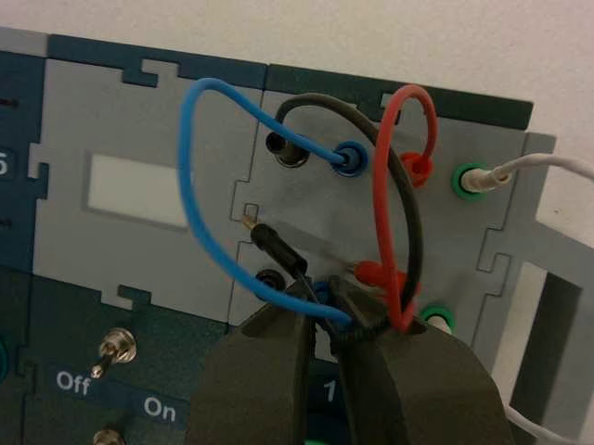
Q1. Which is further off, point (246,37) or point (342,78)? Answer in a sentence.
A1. In terms of distance to the camera, between point (246,37) and point (342,78) the larger belongs to point (246,37).

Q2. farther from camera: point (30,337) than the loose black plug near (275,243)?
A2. yes

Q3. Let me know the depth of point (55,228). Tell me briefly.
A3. Point (55,228) is at a depth of 182 mm.

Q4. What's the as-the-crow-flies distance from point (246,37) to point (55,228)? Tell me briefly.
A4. The 3D distance between point (246,37) and point (55,228) comes to 152 mm.

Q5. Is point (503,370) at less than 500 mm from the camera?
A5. yes

